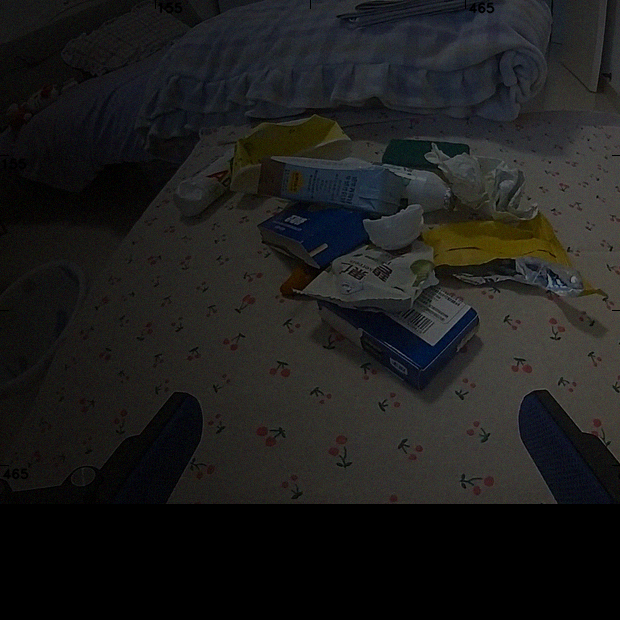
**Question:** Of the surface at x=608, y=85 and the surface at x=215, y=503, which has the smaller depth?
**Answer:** The surface at x=215, y=503 is nearer.

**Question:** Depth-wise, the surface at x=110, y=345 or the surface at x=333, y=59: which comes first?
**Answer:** It's the surface at x=110, y=345.

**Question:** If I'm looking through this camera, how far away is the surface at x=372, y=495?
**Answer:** The camera is 16.1 cm from the surface at x=372, y=495.

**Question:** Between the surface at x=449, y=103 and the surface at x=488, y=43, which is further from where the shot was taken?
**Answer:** The surface at x=449, y=103 is further.

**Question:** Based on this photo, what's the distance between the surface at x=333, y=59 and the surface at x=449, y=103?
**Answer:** They're about 16.3 cm apart.

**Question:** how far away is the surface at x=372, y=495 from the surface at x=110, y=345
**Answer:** Somewhere around 23.2 cm.

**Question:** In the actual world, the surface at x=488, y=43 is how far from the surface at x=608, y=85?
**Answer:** My estimate is 184.7 cm.

